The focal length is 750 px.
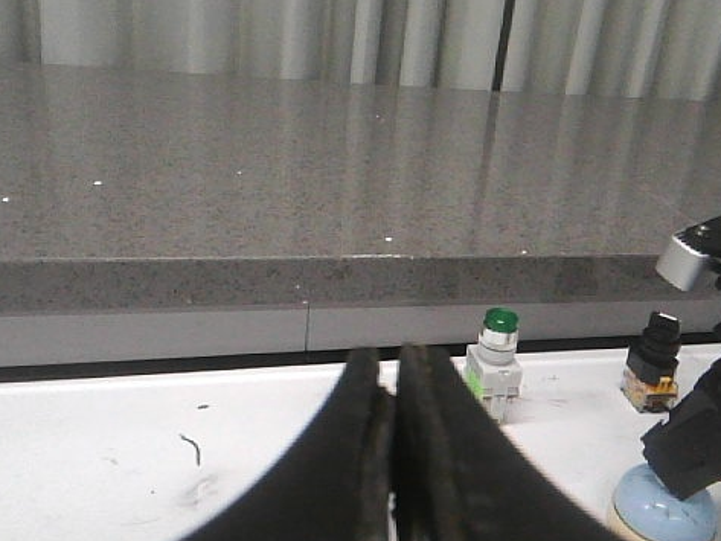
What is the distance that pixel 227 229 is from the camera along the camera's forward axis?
600 millimetres

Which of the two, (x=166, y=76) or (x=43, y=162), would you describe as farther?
(x=166, y=76)

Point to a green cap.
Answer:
(502, 319)

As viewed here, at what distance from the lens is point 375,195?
69.7cm

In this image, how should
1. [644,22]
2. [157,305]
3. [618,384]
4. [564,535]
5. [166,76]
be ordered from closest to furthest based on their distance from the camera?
[564,535]
[157,305]
[618,384]
[166,76]
[644,22]

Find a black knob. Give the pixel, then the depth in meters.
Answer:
(657, 361), 0.556 meters

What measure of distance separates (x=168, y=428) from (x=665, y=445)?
1.048 feet

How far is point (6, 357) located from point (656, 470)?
0.45 metres

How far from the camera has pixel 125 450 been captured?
0.50 meters

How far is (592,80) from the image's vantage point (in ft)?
3.99

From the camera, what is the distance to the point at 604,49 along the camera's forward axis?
1198 millimetres

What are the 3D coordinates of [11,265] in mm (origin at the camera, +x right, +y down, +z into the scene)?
(-235, -4, 523)

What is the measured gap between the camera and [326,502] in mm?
75

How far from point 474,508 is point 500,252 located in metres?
0.53

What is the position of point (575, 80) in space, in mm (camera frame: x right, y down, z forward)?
(353, -313, 1199)

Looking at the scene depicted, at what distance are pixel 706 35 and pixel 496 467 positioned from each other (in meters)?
1.32

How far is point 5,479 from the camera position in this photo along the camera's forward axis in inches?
18.57

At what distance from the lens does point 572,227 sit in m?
0.66

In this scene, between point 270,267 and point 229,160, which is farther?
point 229,160
